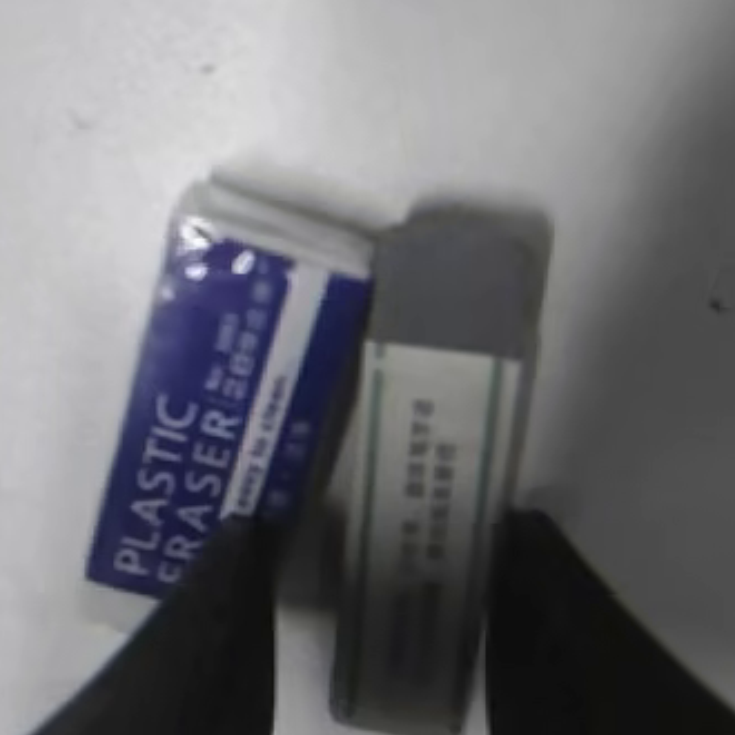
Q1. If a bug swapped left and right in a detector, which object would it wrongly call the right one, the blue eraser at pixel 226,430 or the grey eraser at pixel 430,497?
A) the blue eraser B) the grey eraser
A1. A

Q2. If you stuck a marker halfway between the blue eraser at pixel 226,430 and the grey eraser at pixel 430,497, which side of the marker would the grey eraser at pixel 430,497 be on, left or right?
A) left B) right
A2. B

